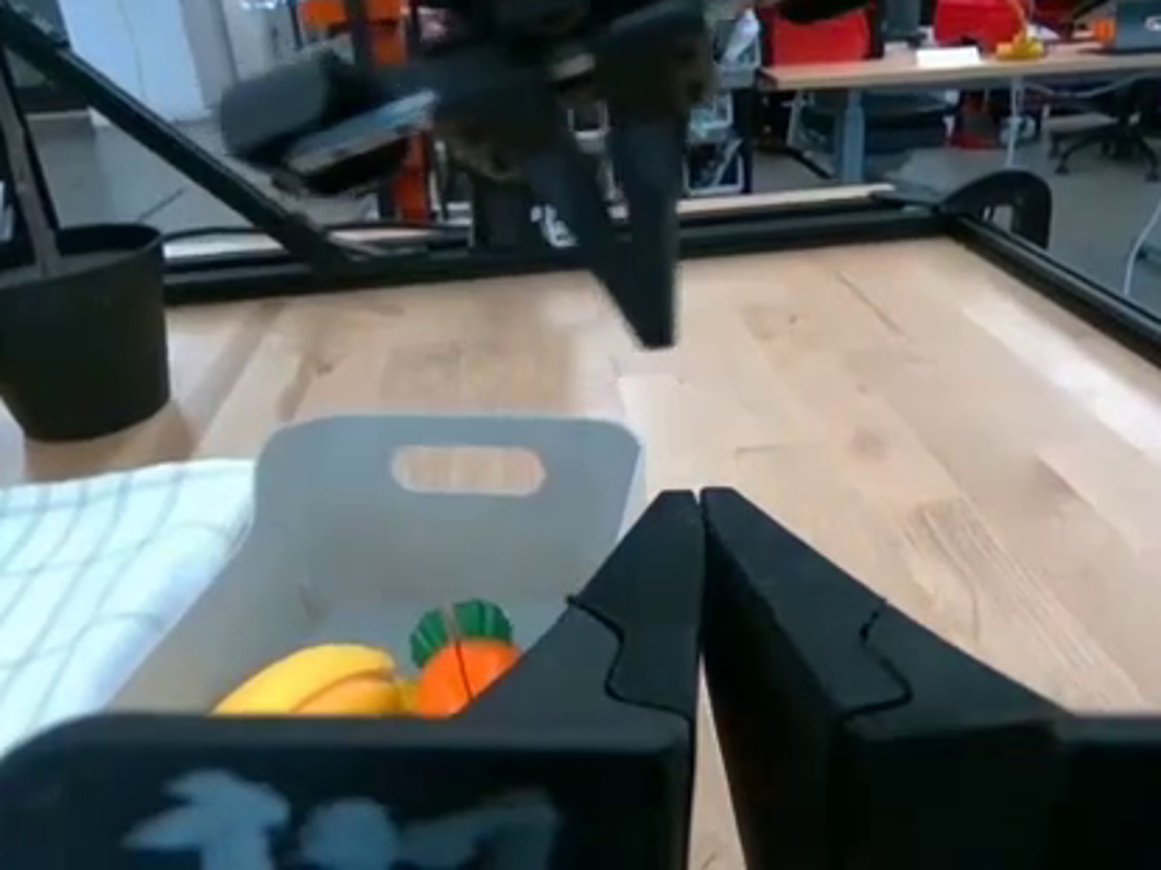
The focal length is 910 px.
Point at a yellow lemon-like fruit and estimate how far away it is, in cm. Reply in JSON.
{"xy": [331, 678], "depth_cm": 27.5}
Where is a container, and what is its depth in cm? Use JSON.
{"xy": [367, 549], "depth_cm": 33.0}
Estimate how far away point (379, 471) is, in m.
0.323
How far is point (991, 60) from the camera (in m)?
2.038
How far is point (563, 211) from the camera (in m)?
0.237
